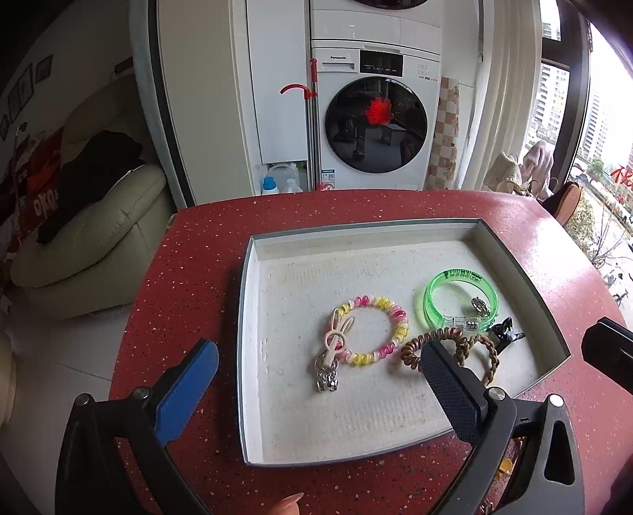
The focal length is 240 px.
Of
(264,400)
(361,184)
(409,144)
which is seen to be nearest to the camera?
(264,400)

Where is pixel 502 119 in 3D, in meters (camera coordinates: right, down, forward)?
(0.827, -0.685, 0.706)

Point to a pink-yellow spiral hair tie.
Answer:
[390,313]

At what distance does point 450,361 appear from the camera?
0.084m

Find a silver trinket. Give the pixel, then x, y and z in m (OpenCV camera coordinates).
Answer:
(326, 376), at (0.006, 0.079, 0.171)

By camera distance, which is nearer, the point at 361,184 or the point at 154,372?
the point at 154,372

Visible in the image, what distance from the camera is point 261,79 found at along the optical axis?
79.5 cm

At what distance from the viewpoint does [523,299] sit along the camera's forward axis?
0.658 feet

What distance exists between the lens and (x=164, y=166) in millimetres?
758

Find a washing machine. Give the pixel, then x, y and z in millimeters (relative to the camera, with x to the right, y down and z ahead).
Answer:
[376, 123], at (262, -677, 953)

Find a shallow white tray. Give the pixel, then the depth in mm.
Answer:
(253, 301), 226 mm

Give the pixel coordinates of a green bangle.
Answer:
(431, 293)

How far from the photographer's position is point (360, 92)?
83.9 centimetres

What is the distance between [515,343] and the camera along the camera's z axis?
7.02 inches

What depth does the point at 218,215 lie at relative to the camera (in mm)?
347

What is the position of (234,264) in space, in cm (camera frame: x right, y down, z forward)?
(-9.9, -0.7, 27.3)

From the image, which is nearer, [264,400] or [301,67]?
[264,400]

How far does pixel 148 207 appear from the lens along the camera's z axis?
687mm

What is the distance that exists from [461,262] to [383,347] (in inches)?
6.20

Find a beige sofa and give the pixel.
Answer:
(99, 238)

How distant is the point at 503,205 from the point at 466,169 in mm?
1027

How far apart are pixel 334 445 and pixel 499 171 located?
3.203ft

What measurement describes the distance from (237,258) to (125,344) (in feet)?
0.561
